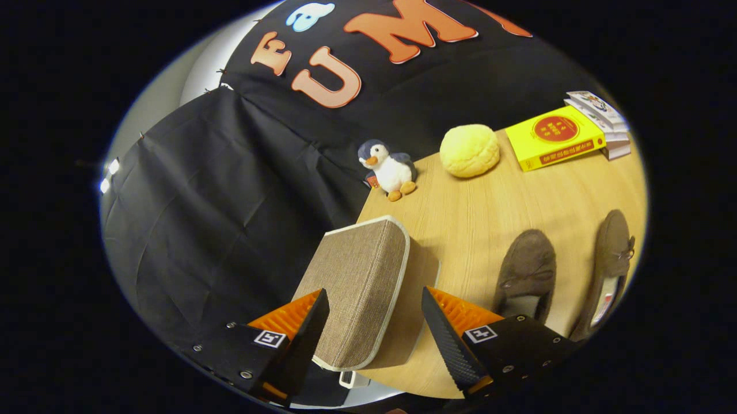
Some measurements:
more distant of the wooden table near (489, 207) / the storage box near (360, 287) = the wooden table
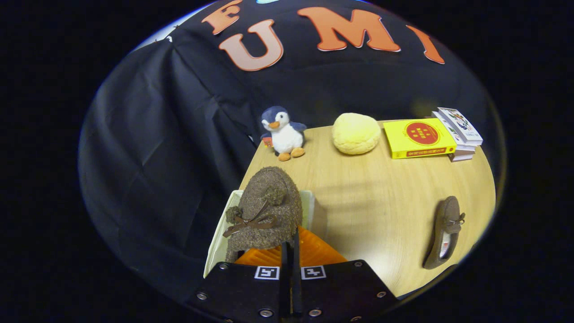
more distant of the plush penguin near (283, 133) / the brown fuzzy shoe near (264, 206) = the plush penguin
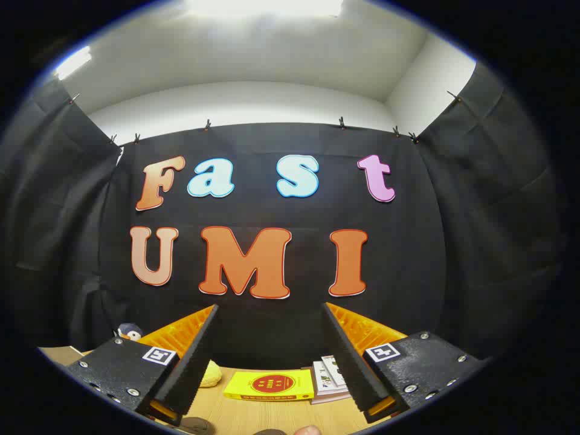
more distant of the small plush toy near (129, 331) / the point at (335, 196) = the point at (335, 196)
